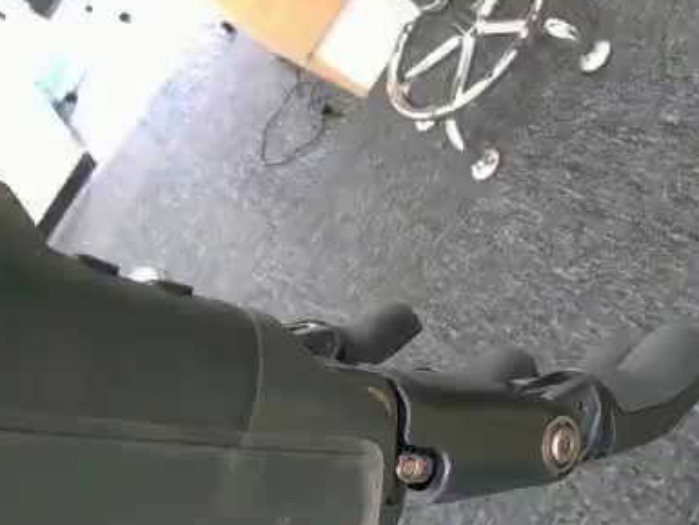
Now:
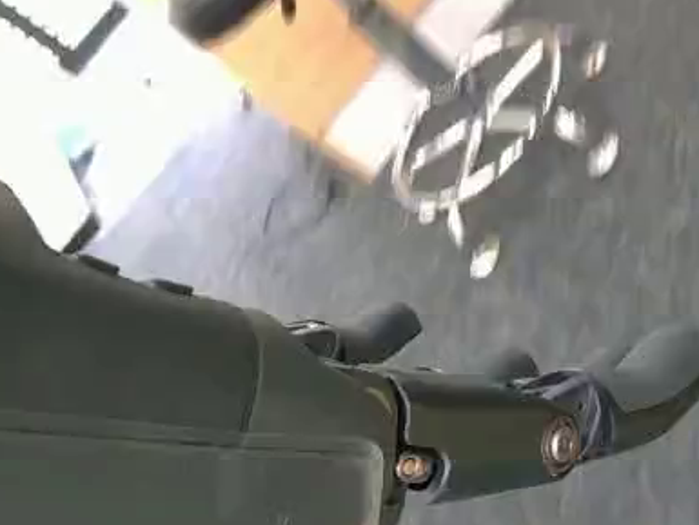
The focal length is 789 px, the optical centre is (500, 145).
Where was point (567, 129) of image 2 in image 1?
[558, 27]
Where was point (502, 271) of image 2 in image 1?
[502, 172]
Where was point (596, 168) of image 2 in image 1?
[589, 63]
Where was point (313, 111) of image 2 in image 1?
[299, 33]
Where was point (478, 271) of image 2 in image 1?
[479, 173]
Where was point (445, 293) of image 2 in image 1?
[447, 199]
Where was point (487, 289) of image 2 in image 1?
[488, 192]
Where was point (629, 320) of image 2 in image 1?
[630, 212]
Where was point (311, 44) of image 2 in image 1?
out of view
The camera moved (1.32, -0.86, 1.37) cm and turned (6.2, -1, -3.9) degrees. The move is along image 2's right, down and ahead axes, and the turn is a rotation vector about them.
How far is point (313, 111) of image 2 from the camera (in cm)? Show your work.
Match in image 1: (299, 33)
Lens distortion: small
Corrected for the turn = (299, 33) rotated by (-6.2, 1, 3.9) degrees = (321, 107)
Parallax in x = 321 - 313 = 8 px, too small to triangulate
Depth by eye ≈ 140.6 cm
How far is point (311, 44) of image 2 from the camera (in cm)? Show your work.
Match in image 1: out of view, so can't triangulate
Depth by eye ≈ 136.2 cm
